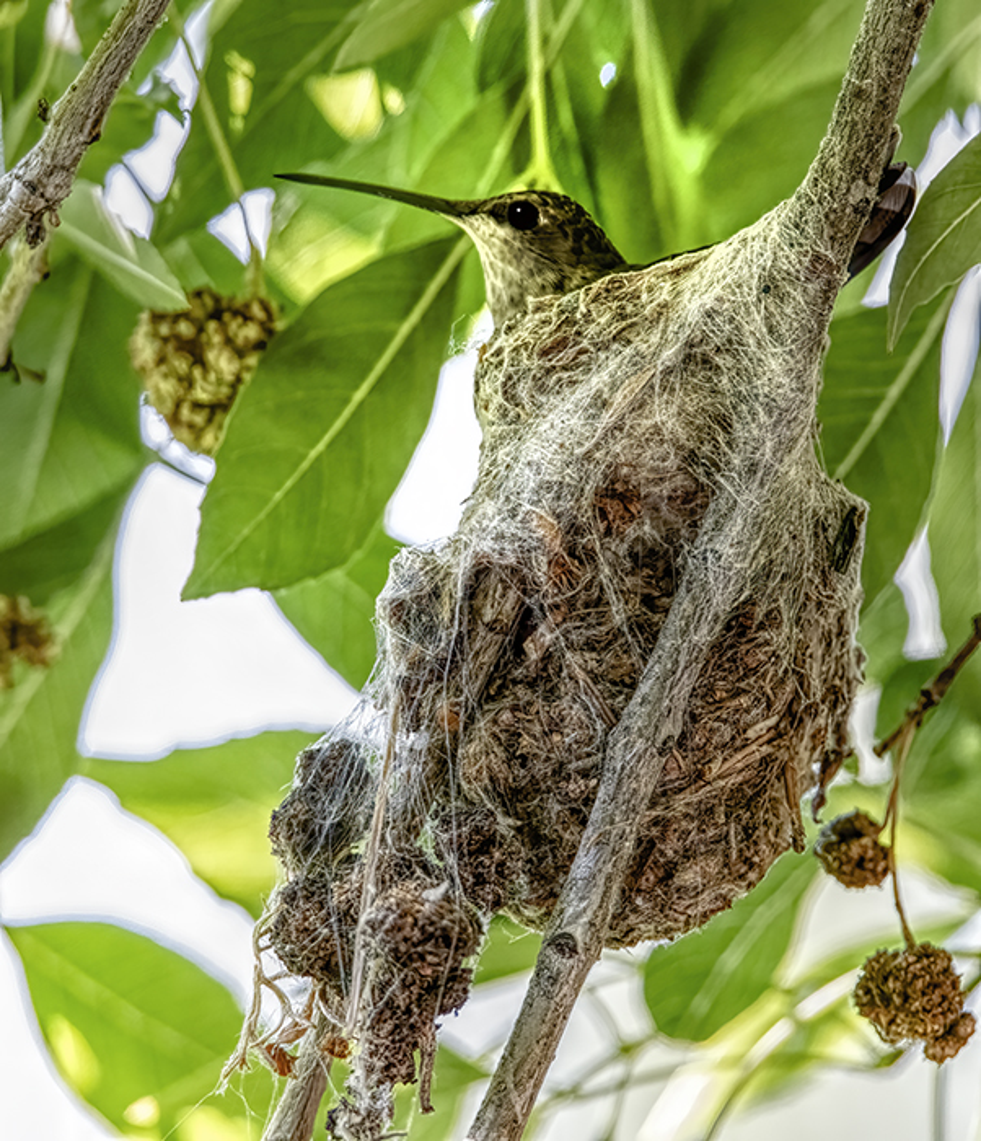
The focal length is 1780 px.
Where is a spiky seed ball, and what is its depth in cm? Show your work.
Position in the image: (201, 361)
Edge pixels: (168, 424), (233, 297)
Apparent size = sqrt((233 - 168)**2 + (424 - 297)**2) = 143 px
Real size ~ 2.0 cm
Distance = focal length * real size / apparent size = 1780 * 2.0 / 143 = 24.9 cm
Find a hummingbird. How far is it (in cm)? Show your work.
Position in the image: (574, 242)
Edge pixels: (285, 178), (901, 227)
Apparent size = sqrt((901 - 285)**2 + (227 - 178)**2) = 618 px
Real size ~ 8.3 cm
Distance = focal length * real size / apparent size = 1780 * 8.3 / 618 = 23.9 cm
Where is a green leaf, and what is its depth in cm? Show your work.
Position in the image: (329, 424)
Edge pixels: (196, 597), (440, 242)
Apparent size = sqrt((440 - 196)**2 + (597 - 242)**2) = 431 px
Real size ~ 5.9 cm
Distance = focal length * real size / apparent size = 1780 * 5.9 / 431 = 24.4 cm
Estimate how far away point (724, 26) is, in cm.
23.4
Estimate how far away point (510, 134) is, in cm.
25.0
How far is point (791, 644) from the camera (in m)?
0.208
